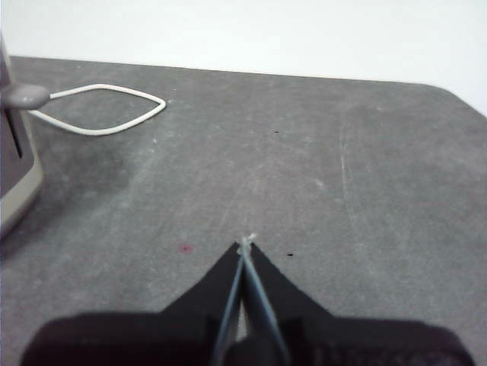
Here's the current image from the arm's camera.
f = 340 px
1. Does pointing the jaws straight at the grey knob near (x=24, y=94) require an upward or a downward shift in the gripper camera image?
up
2. What's the sideways correction so the jaws line up with the grey knob near (x=24, y=94) in inches?
left 6.9 inches
3. Estimate how far the toaster near (x=14, y=163) sits to the left or right of the gripper tips. [inches]
left 7.3 inches
4. After going 9 inches forward, am I still short of the grey knob near (x=24, y=94)?
nope
5. How much more forward travel do the fingers need to be level with the toaster near (x=14, y=163) in inches?
5.6 inches
